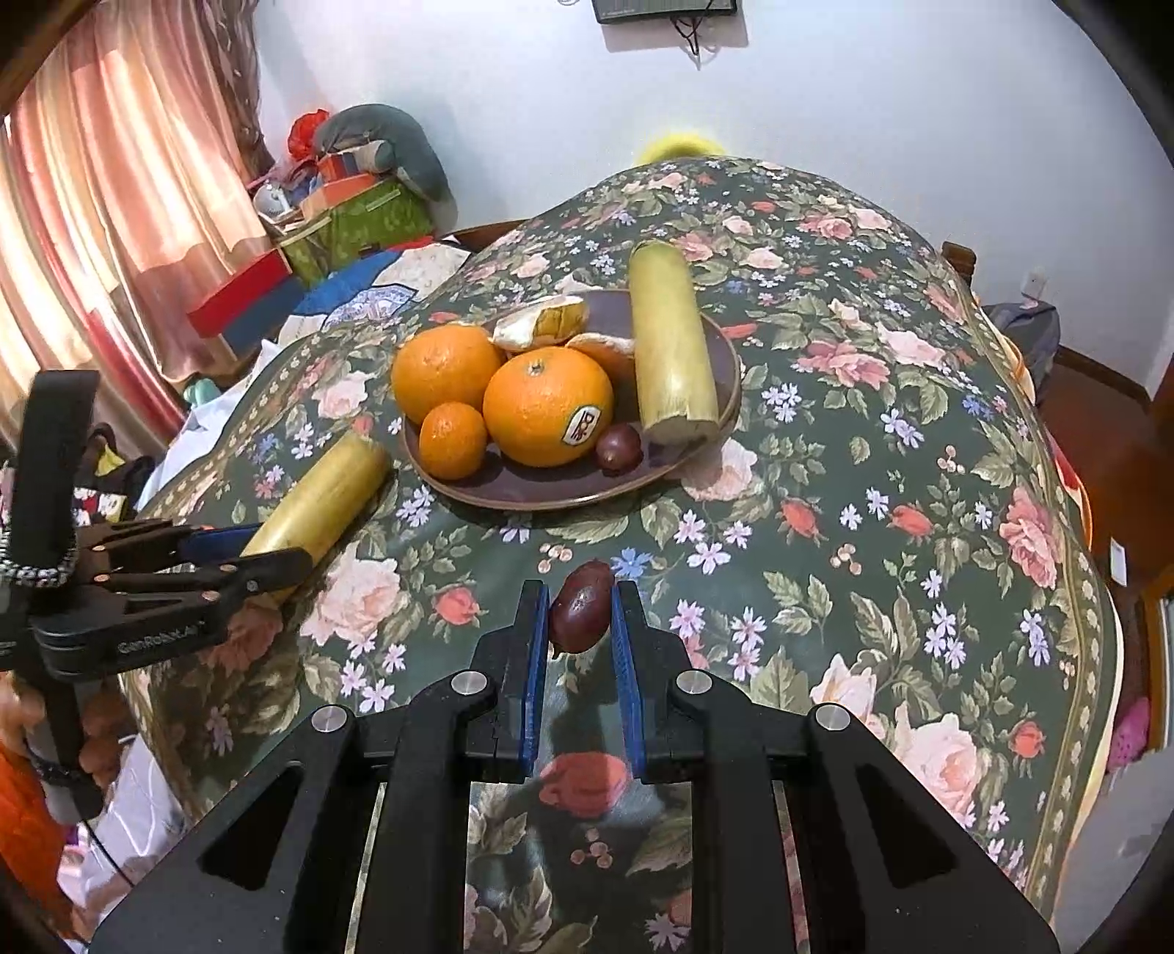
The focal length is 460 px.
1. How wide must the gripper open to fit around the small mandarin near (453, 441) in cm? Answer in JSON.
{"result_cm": 3}
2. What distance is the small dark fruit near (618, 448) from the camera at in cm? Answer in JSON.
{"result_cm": 20}
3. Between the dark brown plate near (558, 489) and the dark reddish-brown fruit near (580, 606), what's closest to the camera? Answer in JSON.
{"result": "dark reddish-brown fruit"}
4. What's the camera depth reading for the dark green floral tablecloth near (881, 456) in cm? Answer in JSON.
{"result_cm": 19}
